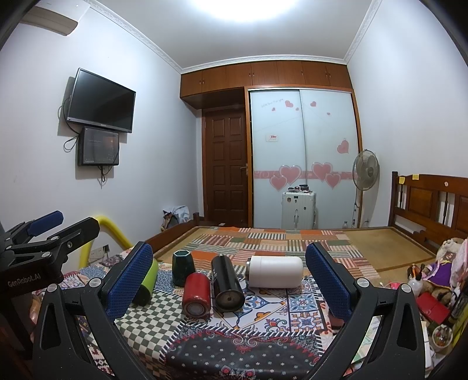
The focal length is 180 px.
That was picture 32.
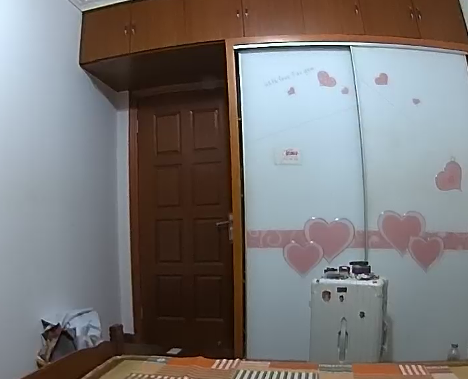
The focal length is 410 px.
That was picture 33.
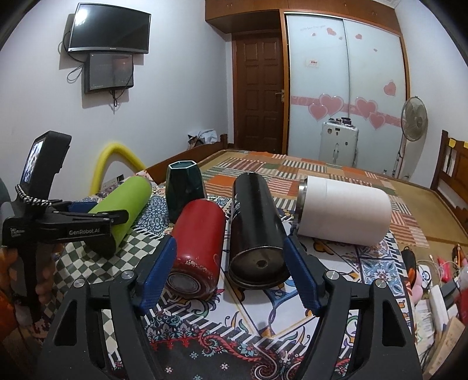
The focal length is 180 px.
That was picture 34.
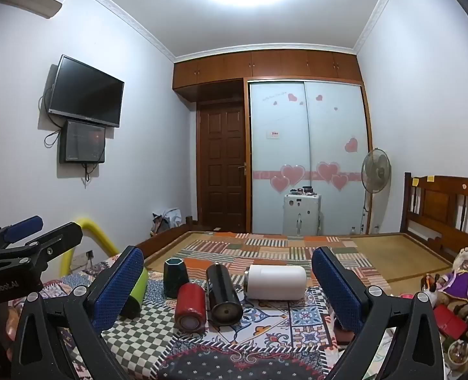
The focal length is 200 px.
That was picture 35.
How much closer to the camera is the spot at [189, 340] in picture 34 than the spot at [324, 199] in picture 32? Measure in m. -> 2.01
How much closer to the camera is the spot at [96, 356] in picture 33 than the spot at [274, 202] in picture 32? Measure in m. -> 0.95
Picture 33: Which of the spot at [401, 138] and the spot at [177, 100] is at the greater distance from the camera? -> spot at [177, 100]
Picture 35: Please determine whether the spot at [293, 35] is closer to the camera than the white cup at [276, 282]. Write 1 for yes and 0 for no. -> 0
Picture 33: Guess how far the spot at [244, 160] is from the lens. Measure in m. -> 2.46
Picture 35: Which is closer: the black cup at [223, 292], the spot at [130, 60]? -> black cup at [223, 292]
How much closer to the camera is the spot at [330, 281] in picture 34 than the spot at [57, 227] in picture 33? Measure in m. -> 2.21
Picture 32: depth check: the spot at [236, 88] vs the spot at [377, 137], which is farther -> spot at [236, 88]
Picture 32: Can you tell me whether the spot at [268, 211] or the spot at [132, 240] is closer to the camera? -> spot at [132, 240]
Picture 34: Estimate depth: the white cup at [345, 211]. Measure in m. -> 0.19
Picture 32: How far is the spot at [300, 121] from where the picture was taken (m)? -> 2.12
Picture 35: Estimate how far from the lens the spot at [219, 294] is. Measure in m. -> 0.36
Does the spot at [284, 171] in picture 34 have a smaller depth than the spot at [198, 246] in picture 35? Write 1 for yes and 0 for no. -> 1
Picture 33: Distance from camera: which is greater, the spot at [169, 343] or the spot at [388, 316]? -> spot at [169, 343]
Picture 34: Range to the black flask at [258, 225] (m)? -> 0.17
